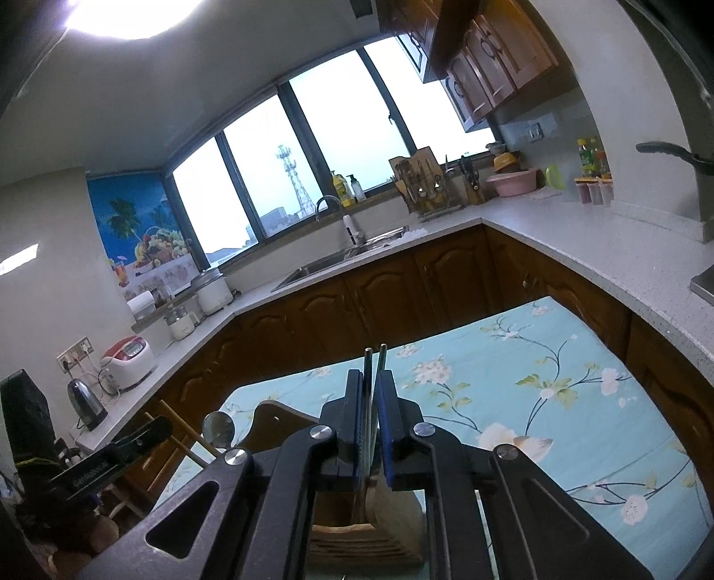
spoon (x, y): column 219, row 428
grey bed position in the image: Can't see any grey bed.
